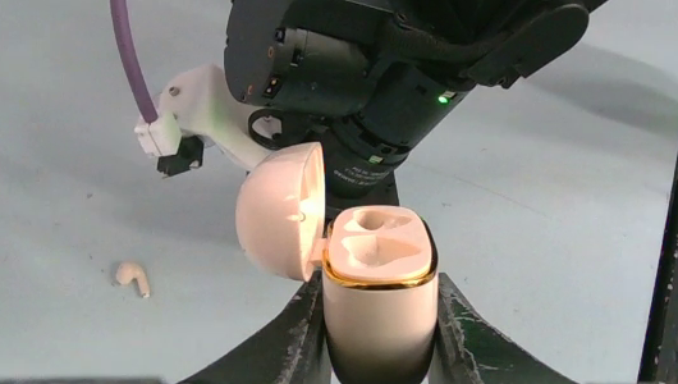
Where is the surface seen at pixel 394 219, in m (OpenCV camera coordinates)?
(0.012, 0.006, 0.112)

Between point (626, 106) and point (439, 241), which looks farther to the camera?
point (626, 106)

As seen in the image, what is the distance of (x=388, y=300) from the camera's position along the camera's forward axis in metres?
0.096

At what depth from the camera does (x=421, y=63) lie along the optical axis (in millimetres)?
252

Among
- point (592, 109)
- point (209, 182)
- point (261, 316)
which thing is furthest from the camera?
point (592, 109)

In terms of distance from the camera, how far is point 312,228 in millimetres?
102

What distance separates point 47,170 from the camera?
483mm

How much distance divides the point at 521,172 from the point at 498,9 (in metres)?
0.280

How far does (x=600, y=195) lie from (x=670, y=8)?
0.990ft

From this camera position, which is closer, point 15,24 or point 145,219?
point 145,219

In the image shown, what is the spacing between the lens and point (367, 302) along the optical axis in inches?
3.79

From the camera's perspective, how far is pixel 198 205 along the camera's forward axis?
46.5cm

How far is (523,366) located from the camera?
8.2cm

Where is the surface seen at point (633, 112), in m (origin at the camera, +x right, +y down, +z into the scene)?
(0.294, -0.080, 0.526)

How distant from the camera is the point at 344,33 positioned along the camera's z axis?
23.6 centimetres

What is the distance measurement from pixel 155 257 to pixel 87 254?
52mm

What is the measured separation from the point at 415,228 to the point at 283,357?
0.037 m

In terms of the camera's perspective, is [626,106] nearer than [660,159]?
No

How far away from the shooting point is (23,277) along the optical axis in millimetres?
431

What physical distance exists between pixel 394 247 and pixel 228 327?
32.9 cm

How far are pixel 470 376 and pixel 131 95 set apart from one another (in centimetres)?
51.0

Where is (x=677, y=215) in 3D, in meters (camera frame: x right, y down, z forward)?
(0.302, 0.021, 0.463)

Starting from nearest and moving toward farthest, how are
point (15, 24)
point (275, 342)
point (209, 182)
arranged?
point (275, 342) < point (209, 182) < point (15, 24)
